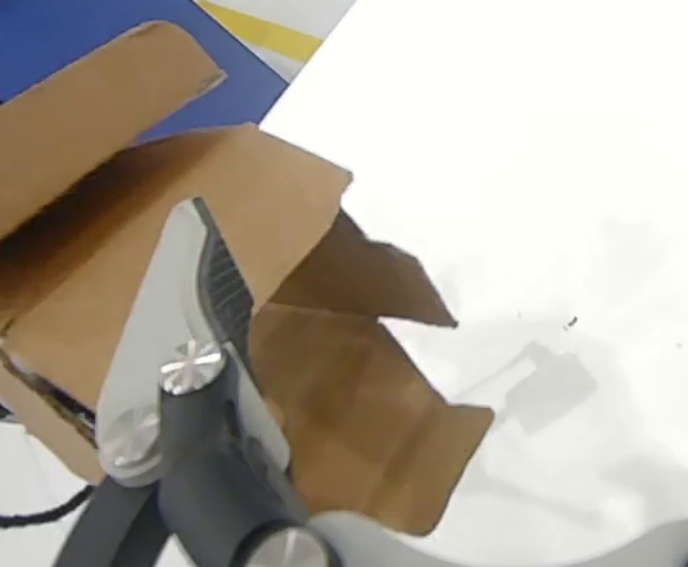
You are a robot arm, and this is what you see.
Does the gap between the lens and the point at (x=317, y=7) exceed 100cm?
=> Yes
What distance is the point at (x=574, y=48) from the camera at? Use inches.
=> 20.2in
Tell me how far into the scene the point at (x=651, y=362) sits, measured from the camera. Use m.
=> 0.382m
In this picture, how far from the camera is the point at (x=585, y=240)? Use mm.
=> 440mm
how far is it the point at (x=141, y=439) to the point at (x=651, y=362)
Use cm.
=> 36.9cm
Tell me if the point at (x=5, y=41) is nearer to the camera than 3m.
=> Yes
